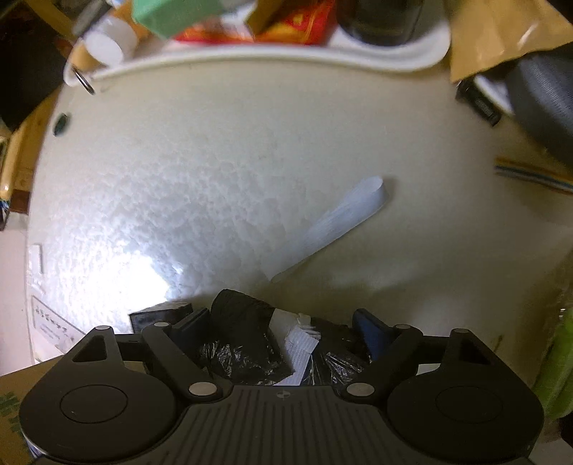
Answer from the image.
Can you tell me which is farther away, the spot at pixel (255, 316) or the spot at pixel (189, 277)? the spot at pixel (189, 277)
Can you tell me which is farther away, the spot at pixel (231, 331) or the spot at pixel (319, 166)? the spot at pixel (319, 166)
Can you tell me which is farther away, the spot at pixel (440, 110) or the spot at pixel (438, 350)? the spot at pixel (440, 110)
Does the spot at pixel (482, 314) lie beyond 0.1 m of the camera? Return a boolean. true
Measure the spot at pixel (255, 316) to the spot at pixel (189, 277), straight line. 0.097 m
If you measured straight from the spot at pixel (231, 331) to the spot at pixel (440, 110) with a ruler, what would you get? 0.197 m
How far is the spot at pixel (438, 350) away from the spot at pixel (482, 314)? 0.120 m
